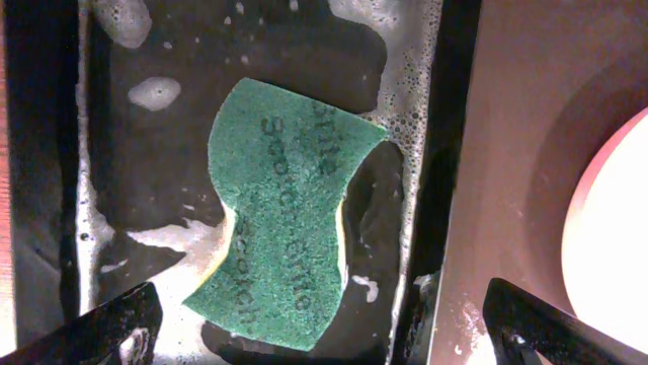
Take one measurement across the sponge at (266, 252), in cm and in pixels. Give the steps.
Physical size: about 11.3 cm
Edge pixels: (243, 336), (308, 99)
Size in the image = sqrt((308 - 243)^2 + (336 - 99)^2) = 246 px
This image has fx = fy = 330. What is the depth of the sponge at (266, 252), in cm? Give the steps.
Depth = focal length * physical size / size in the image = 330 * 11.3 / 246 = 15.2 cm
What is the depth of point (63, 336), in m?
0.065
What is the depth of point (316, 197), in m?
0.149
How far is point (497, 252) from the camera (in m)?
0.190
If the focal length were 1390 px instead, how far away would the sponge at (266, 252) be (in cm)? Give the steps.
Depth = focal length * physical size / size in the image = 1390 * 11.3 / 246 = 63.8 cm
